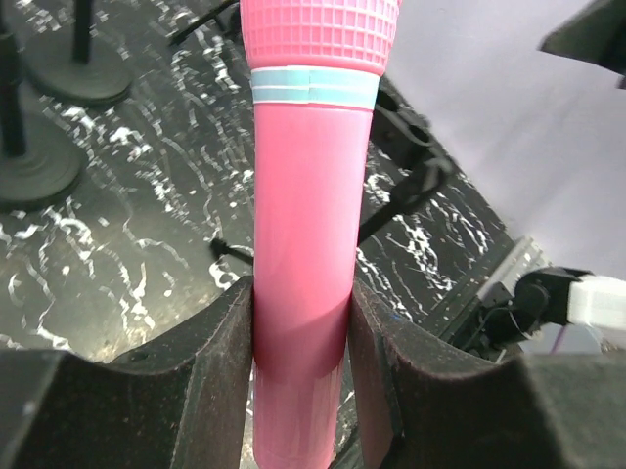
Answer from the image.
depth reading for the spot at (x=265, y=450)	14 cm
more remote of the spot at (x=437, y=358) and the spot at (x=314, y=164)	The spot at (x=314, y=164)
range to the spot at (x=553, y=19)	61 cm
lens-to-spot at (x=442, y=358) distance	7 cm
z offset the spot at (x=593, y=25) from the spot at (x=315, y=239)	24 cm
